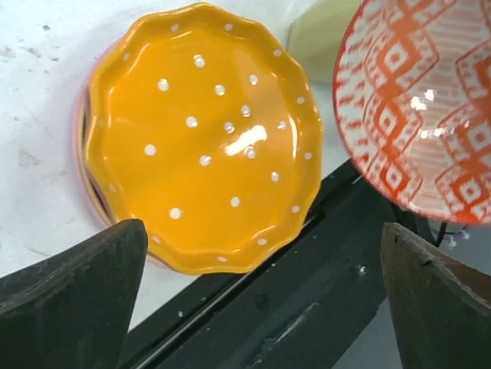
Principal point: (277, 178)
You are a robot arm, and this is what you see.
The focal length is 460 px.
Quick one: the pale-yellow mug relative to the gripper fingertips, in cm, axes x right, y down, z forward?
(4.2, -15.1, 25.5)

